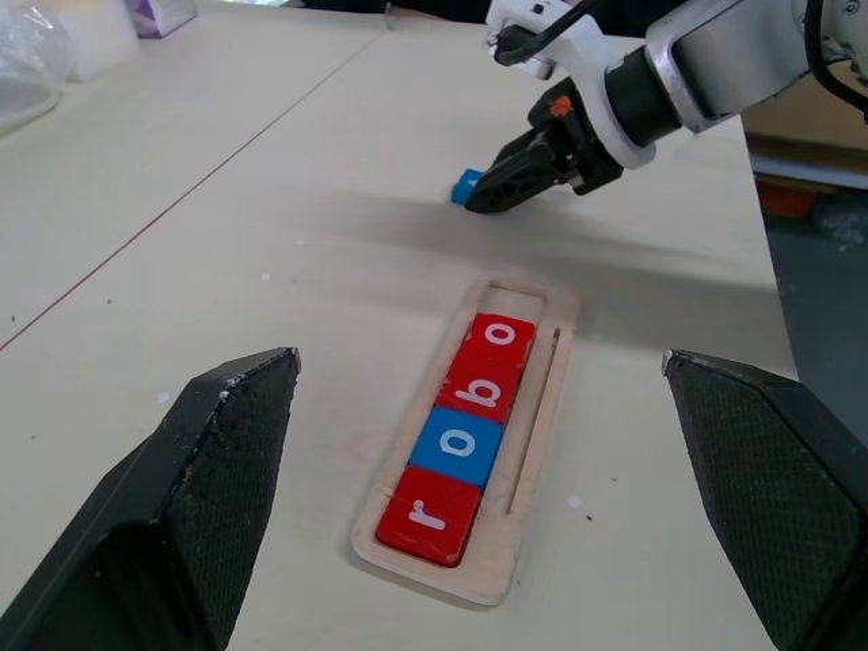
Would the wooden tray go between two walls 2 cm apart? Reply YES or NO.
NO.

Depth of the wooden tray from the viewer?
21.9 cm.

